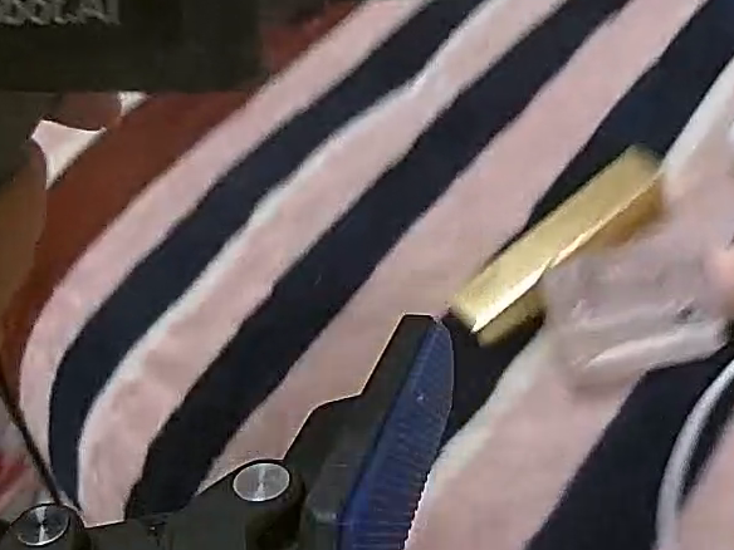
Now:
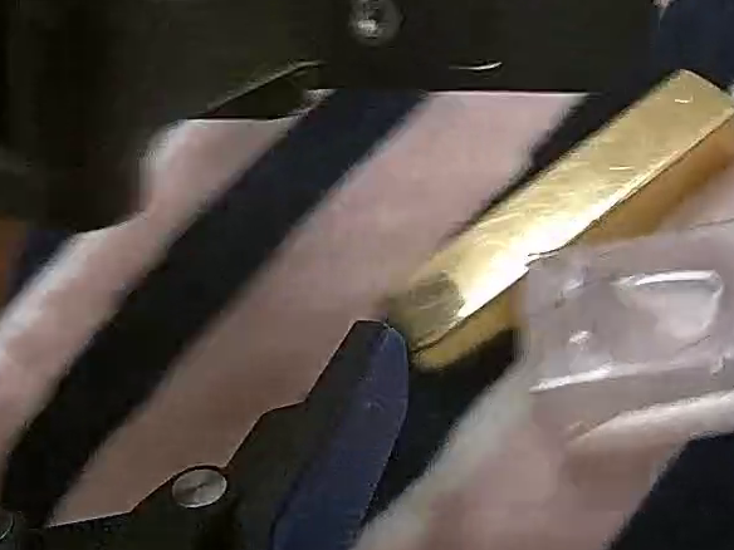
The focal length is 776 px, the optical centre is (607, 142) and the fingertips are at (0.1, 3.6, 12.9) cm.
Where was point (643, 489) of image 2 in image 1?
[622, 397]
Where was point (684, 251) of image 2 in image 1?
[639, 255]
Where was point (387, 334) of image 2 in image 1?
[434, 333]
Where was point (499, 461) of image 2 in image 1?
[530, 390]
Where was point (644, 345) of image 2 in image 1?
[619, 309]
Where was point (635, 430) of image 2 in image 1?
[615, 360]
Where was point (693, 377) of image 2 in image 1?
[648, 325]
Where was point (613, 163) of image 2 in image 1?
[590, 210]
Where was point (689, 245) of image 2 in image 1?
[642, 252]
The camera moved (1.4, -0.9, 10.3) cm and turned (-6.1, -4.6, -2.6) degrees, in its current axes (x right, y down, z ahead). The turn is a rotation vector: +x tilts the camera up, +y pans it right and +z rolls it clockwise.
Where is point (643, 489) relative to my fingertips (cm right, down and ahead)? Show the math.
Same point in image 1: (622, 397)
Lens distortion: significant, but it mostly cancels in the depth
With the camera's turn undone = (622, 397) rotated by (6.1, 4.6, 2.6) degrees = (674, 311)
Disparity in y = 311 − 489 = -178 px
Pixels from centre = 311 − 142 = 169 px
Depth = (focal length × move down − pixels from centre × move ahead) / disparity = (776 × (-0.9) − 169 × 10.3) / (-178) = (-698.4 − 1740.7) / (-178) = -2439.1 / (-178) = 13.7 cm
Right of the camera ≈ 0.7 cm
Down from the camera ≈ 6.6 cm
From the fingertips = (right, down, depth) − fingertips = (0.7, 6.6, 13.7) − (0.1, 3.6, 12.9) = (0.6, 3.0, 0.8) cm
Between the fingers? no
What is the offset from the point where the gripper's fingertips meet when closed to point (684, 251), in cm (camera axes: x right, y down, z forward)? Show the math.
Same point in image 1: (639, 255)
Lens distortion: small
With the camera's turn undone = (639, 255) rotated by (6.1, 4.6, 2.6) degrees = (698, 175)
Disparity in y = 175 − 251 = -76 px
Pixels from centre = 175 − 142 = 33 px
Depth = (focal length × move down − pixels from centre × move ahead) / disparity = (776 × (-0.9) − 33 × 10.3) / (-76) = (-698.4 − 339.9) / (-76) = -1038.3 / (-76) = 13.7 cm
Right of the camera = (x − centre x) × depth / focal length = (684 − 607) × 13.7 / 776 = 1.4 cm
Down from the camera = (y − centre y) × depth / focal length = (251 − 142) × 13.7 / 776 = 1.9 cm
From the fingertips = (right, down, depth) − fingertips = (1.4, 1.9, 13.7) − (0.1, 3.6, 12.9) = (1.3, -1.7, 0.8) cm
Between the fingers? maybe
